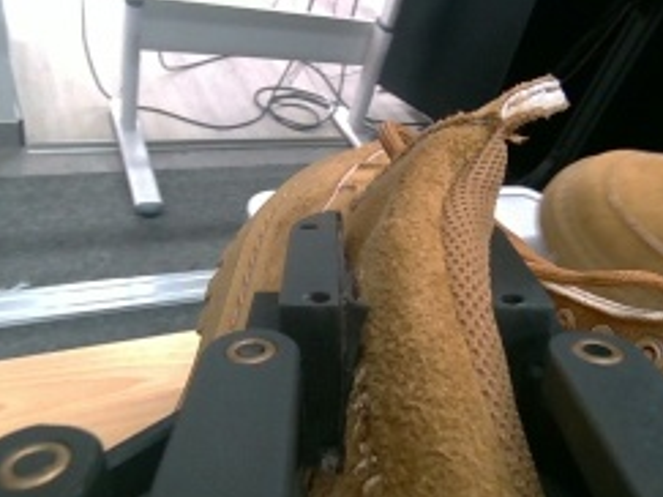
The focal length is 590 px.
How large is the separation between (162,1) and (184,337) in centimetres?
129.1

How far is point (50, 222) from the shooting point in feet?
4.614

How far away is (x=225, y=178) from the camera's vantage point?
1711 mm

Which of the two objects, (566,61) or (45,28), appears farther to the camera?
(45,28)

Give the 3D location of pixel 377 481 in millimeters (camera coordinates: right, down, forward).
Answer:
(6, 29, 71)

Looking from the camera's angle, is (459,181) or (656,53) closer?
(459,181)

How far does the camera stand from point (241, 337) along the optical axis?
7.8 centimetres

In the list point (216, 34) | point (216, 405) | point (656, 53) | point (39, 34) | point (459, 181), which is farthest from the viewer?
point (39, 34)

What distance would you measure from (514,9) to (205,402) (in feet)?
5.771

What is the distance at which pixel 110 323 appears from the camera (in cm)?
123.7

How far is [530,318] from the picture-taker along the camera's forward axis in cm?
8.4

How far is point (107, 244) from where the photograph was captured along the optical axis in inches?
55.12

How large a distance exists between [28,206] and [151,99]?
618mm

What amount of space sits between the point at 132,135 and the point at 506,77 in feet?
3.515

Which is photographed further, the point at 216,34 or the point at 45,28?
the point at 45,28

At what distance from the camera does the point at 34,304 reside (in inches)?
48.16

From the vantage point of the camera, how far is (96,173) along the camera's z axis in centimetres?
157.4

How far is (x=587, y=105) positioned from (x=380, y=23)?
2.243 feet

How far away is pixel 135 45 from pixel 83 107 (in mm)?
320

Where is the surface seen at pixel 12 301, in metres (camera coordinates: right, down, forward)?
(-0.644, 0.109, 1.215)

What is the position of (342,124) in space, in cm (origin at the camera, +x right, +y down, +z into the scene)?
(4.1, -42.8, 207.0)

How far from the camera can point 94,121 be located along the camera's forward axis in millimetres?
1736

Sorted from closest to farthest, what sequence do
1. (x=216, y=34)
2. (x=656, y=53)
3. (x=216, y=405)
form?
(x=216, y=405) → (x=656, y=53) → (x=216, y=34)
